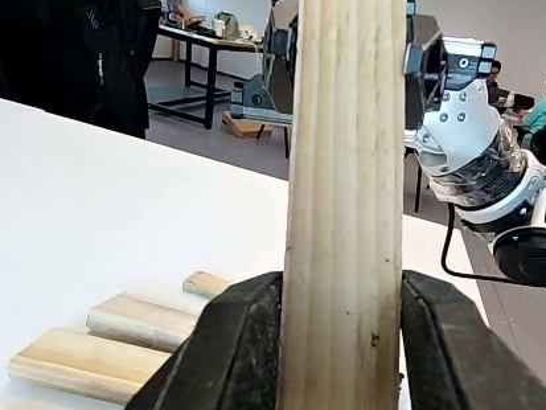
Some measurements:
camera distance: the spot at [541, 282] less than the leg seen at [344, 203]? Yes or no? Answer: No.
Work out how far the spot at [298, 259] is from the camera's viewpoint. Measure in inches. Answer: Roughly 3.7 in.
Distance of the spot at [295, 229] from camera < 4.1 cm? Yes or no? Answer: No.
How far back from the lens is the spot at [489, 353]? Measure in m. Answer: 0.056 m or so.
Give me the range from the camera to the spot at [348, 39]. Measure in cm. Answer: Approximately 10.6 cm.
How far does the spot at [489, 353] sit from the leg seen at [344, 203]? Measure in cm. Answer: Estimated: 4.8 cm.
